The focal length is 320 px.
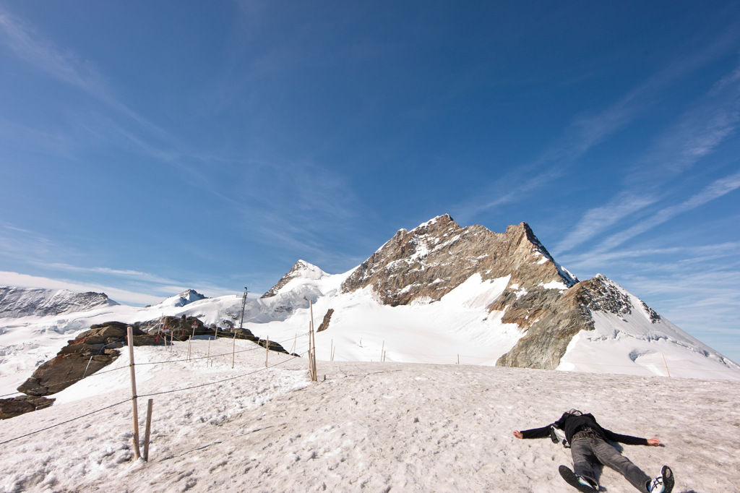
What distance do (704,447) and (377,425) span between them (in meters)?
5.66

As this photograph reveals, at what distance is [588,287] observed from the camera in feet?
122

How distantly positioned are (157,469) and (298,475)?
116 inches

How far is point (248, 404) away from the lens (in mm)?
9758

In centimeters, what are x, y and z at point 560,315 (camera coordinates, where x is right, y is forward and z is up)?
(2121, 3516, -769)

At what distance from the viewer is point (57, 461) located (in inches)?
255

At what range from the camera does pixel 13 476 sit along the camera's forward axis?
19.4ft

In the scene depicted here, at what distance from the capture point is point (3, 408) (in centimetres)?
1415

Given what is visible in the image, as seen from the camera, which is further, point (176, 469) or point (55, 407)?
point (55, 407)

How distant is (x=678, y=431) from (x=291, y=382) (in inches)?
438

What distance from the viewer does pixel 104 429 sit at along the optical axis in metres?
8.23

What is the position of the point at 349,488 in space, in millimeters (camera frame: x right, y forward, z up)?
(-309, 4730, -3623)

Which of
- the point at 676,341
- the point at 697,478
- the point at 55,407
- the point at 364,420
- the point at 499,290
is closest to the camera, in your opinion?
the point at 697,478

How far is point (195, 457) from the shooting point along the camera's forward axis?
633 centimetres

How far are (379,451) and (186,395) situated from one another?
27.6 feet

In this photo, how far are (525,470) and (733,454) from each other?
3.14m

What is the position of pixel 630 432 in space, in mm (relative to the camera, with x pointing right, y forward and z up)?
(4826, 5848, -3447)

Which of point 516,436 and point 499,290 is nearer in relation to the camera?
point 516,436

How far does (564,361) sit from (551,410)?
24941 mm

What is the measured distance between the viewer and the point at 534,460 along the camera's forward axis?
5148mm

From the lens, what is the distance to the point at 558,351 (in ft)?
99.6

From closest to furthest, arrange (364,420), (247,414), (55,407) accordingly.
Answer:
1. (364,420)
2. (247,414)
3. (55,407)
